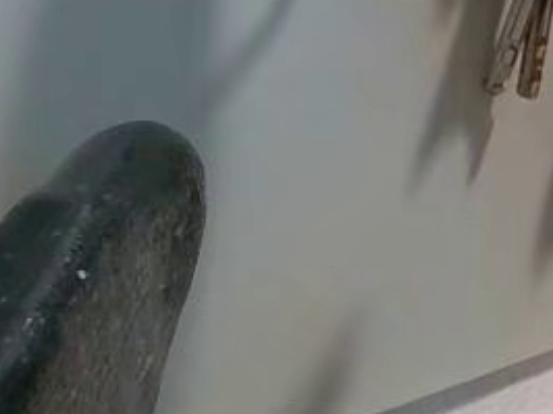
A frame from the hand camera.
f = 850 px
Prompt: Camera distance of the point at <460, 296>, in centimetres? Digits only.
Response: 23.7

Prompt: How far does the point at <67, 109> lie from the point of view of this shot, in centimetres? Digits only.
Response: 15.9

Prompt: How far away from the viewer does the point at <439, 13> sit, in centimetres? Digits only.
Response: 19.5

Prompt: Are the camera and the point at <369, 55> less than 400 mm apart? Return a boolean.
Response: True

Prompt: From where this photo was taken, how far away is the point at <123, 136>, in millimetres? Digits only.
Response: 97

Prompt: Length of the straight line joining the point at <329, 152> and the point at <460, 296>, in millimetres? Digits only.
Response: 70

